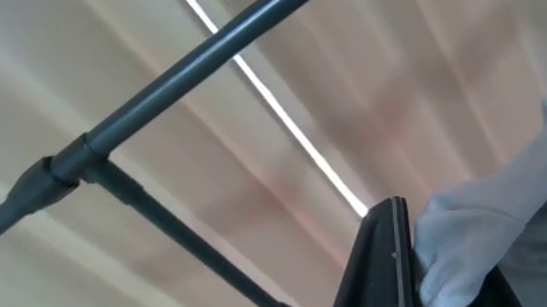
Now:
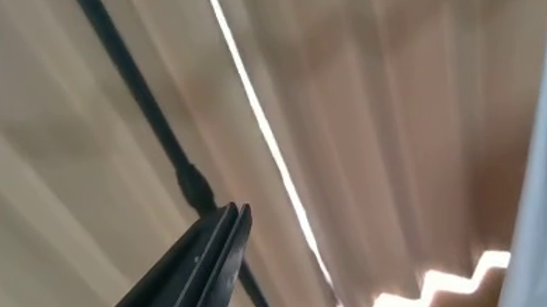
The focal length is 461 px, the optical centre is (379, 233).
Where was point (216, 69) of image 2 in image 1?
[295, 168]
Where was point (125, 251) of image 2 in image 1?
out of view
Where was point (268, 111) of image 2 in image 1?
[353, 193]
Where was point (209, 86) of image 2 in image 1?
[293, 183]
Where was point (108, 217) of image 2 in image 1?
out of view
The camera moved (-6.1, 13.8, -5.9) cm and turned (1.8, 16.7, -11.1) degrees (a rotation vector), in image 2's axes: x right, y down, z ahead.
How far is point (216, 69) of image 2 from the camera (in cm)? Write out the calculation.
Match in image 1: (295, 168)
Lens distortion: small
With the camera's turn undone = (295, 168) rotated by (-1.8, -16.7, 11.1) degrees = (160, 147)
Parallax in y = 147 - 69 = 78 px
Pixels from centre = 147 - 233 = -86 px
Depth = (focal length * move down - pixels from centre * move ahead) / parallax = (461 * 13.8 - (-86) * (-5.9)) / 78 = (6361.8 - 507.4) / 78 = 5854.4 / 78 = 75.1 cm
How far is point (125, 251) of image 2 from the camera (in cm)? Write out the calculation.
Match in image 1: out of view, so can't triangulate
Depth by eye ≈ 91.6 cm
